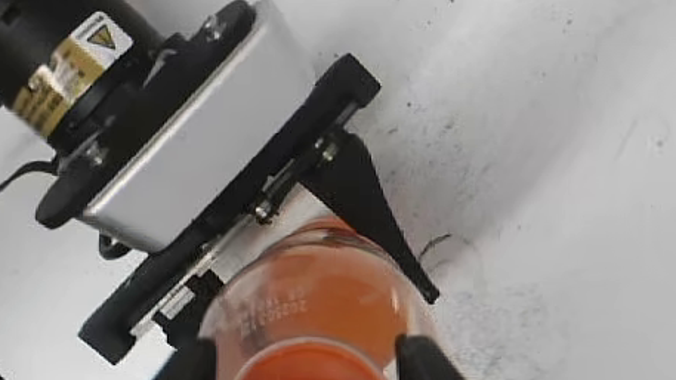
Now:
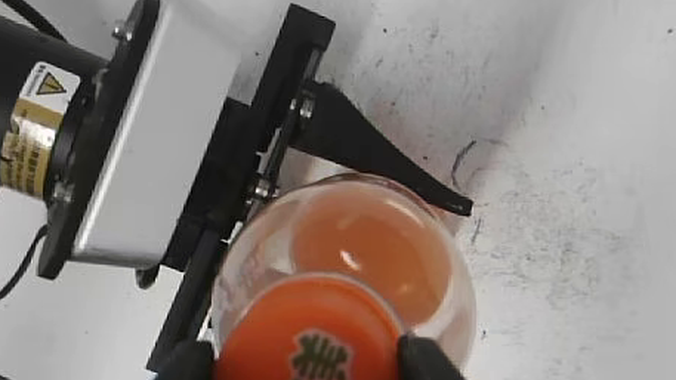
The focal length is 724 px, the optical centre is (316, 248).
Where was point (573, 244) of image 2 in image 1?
[500, 361]
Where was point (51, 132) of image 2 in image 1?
[86, 81]
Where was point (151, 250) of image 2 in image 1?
[157, 238]
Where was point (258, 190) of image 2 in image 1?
[258, 209]
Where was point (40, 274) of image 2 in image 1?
[39, 219]
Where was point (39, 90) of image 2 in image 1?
[90, 38]
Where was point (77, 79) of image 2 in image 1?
[130, 41]
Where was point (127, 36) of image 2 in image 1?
[215, 34]
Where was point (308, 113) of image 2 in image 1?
[330, 156]
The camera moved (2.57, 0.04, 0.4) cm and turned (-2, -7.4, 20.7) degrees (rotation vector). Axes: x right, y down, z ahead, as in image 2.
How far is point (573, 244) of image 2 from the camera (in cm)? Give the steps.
In image 1: (500, 361)
Lens distortion: small
Corrected for the turn = (500, 361) rotated by (2, 7.4, -20.7) degrees = (626, 248)
Disparity in x = 626 - 573 = 53 px
Pixels from centre = 626 - 316 = 310 px
Depth = (focal length * move right - pixels from centre * move ahead) / disparity = (724 * 2.57 - 310 * 0.4) / 53 = (1860.68 - 124) / 53 = 1736.68 / 53 = 32.8 cm
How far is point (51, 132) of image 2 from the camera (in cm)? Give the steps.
In image 1: (86, 81)
Lens distortion: small
Corrected for the turn = (86, 81) rotated by (2, 7.4, -20.7) degrees = (136, 135)
Disparity in x = 136 - 51 = 85 px
Pixels from centre = 136 - 316 = -180 px
Depth = (focal length * move right - pixels from centre * move ahead) / disparity = (724 * 2.57 - (-180) * 0.4) / 85 = (1860.68 - (-72)) / 85 = 1932.68 / 85 = 22.7 cm
